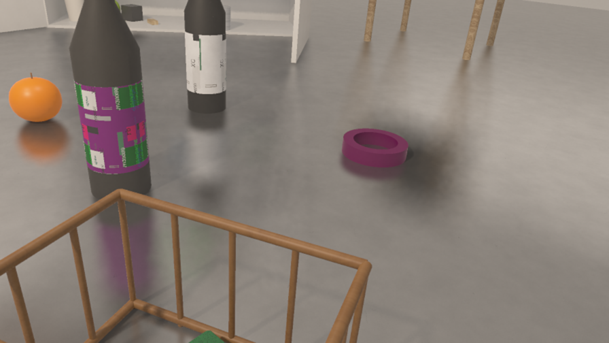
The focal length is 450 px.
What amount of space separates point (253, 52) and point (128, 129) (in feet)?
3.011

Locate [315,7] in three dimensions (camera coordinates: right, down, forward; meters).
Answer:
(0.059, -0.919, 2.541)

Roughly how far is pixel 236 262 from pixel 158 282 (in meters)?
0.083

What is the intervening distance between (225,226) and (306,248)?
64 mm

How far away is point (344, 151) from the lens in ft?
2.485

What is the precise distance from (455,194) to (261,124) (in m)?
0.380

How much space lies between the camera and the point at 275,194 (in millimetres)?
624

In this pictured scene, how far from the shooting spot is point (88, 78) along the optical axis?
0.507 meters

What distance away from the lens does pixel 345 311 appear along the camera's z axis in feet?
0.853

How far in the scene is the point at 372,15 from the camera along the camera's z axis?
1.688 metres

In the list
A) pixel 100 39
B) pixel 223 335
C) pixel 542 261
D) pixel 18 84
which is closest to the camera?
pixel 223 335

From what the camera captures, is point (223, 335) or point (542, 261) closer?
point (223, 335)

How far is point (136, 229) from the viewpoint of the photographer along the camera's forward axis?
0.527 meters

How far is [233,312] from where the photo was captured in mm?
370

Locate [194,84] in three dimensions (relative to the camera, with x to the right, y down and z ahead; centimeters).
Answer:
(-21.1, -16.6, 86.7)

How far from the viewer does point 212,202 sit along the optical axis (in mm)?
594

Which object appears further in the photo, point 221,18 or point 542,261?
point 221,18

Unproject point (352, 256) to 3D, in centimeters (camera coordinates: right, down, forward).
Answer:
(3.3, 5.8, 30.7)

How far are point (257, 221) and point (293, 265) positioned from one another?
9.53 inches

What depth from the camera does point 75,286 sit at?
437 millimetres

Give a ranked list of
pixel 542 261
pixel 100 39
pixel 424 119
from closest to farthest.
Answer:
pixel 100 39 < pixel 542 261 < pixel 424 119

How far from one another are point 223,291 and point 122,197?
14.6 cm
